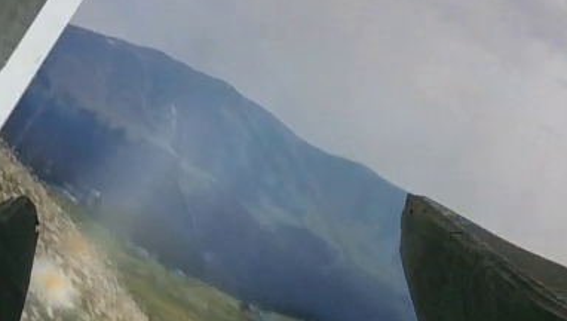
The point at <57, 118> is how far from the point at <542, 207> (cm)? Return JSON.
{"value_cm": 20.6}
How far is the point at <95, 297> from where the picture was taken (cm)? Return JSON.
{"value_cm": 27.0}
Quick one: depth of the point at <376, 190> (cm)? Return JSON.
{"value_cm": 26.4}
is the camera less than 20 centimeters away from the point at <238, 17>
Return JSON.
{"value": false}
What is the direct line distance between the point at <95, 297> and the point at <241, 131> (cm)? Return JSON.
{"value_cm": 9.5}
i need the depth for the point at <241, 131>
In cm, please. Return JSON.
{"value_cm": 27.2}
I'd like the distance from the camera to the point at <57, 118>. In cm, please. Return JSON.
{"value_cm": 28.1}
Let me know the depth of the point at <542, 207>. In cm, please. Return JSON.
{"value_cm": 25.8}
